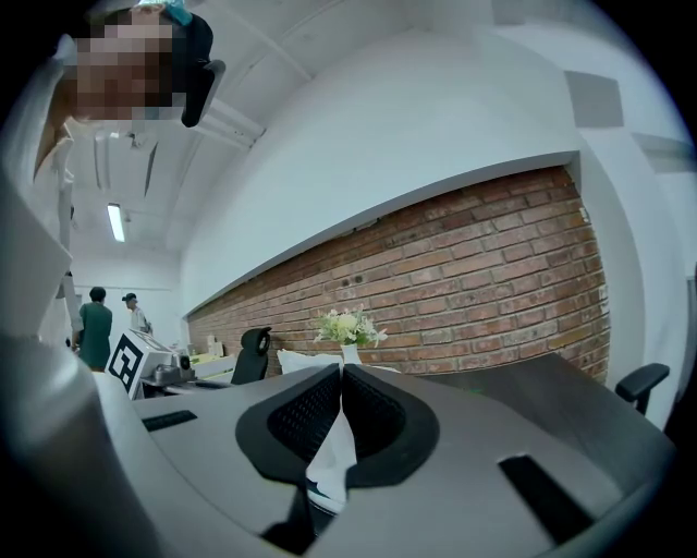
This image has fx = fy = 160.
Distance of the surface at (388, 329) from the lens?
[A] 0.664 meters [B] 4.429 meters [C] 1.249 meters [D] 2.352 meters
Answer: A
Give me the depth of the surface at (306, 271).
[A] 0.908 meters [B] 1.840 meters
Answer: A
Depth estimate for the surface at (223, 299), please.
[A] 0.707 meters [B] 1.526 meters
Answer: B
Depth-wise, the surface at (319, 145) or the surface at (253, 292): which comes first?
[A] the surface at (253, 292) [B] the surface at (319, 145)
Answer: B
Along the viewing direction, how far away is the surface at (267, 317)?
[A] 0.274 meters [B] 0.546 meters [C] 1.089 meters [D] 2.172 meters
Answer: C
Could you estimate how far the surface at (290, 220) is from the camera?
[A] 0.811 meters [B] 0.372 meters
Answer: A
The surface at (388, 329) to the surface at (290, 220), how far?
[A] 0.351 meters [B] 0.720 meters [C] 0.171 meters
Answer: B
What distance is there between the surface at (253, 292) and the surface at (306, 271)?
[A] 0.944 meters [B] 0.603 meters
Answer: B
